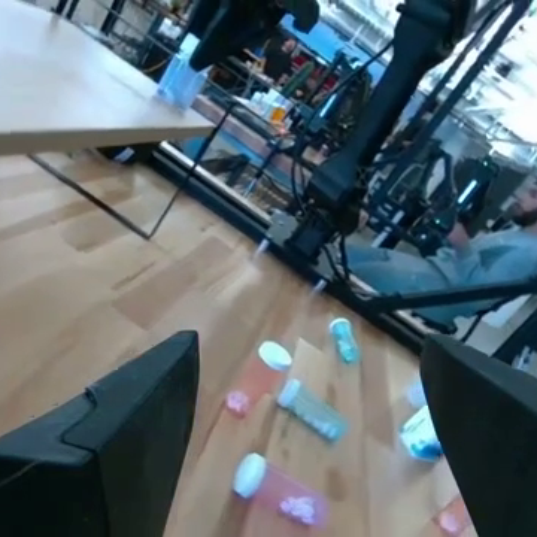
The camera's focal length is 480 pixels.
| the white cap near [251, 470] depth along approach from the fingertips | 0.16m |
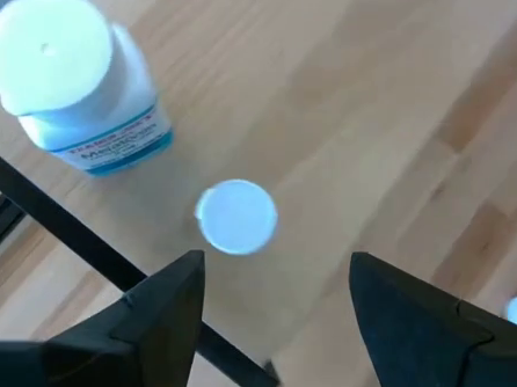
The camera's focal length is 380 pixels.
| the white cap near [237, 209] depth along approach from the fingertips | 0.03m |
